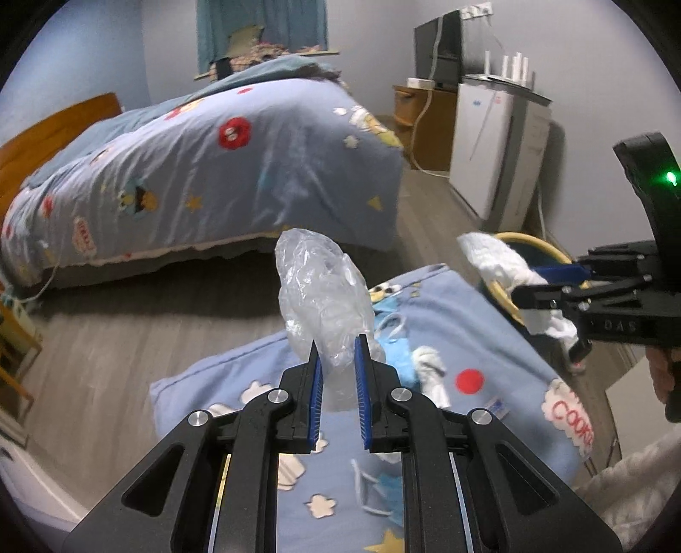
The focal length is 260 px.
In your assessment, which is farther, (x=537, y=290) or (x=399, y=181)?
(x=399, y=181)

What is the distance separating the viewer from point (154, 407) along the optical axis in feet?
0.918

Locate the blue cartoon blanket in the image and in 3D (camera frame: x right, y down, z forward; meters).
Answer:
(490,340), at (0.213, 0.086, 0.325)

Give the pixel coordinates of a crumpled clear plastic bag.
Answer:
(321, 293)

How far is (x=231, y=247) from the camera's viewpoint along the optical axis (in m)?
0.631

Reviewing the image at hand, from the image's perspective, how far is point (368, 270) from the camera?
0.790m

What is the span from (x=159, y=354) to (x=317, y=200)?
1.943 feet

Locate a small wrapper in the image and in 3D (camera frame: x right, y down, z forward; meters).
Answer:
(496, 406), at (0.193, 0.156, 0.255)

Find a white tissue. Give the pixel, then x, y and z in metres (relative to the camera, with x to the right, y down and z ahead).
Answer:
(432, 370), at (0.112, 0.110, 0.293)

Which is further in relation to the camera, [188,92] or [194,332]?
[188,92]

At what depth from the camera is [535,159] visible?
27.58 inches

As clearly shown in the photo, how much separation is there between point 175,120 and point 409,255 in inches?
31.79

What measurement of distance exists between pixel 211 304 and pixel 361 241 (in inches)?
18.68

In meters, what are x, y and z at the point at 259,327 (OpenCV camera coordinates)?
(-0.212, 0.121, 0.655)

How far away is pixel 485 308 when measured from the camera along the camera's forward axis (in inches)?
14.52

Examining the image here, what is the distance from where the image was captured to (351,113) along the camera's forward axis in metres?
0.471

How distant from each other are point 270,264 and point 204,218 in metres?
0.314

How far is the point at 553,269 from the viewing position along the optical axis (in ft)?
0.516

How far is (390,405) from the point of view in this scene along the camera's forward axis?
7.1cm

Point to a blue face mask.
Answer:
[396,362]

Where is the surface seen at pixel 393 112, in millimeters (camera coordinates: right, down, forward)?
(609, -1964, 2562)

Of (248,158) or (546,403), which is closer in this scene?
(546,403)
